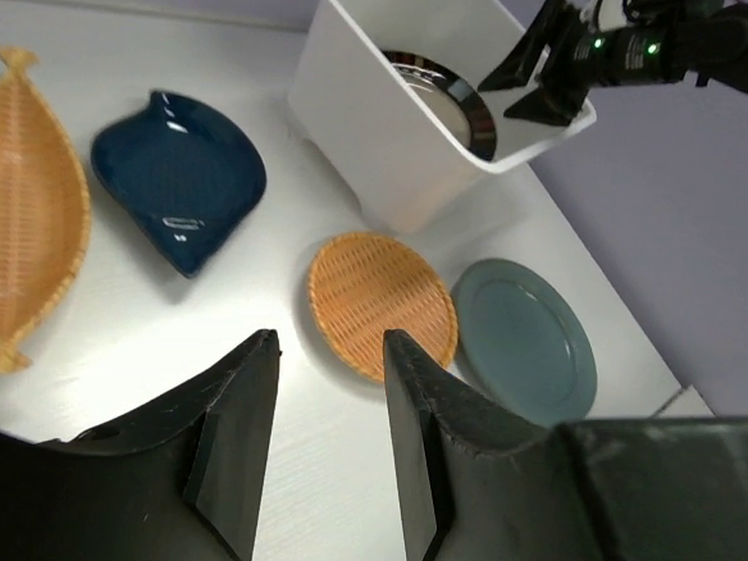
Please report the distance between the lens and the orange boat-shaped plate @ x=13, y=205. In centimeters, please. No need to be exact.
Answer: 40 cm
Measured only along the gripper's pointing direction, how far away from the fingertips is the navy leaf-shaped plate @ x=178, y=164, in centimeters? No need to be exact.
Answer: 31 cm
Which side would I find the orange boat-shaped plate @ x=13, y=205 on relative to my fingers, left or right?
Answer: left
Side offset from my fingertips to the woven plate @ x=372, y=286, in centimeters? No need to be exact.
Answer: 3 cm right
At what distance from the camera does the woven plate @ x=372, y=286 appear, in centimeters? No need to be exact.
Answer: 53 cm
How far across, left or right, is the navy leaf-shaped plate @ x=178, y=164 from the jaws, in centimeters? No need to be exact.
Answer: 16 cm left
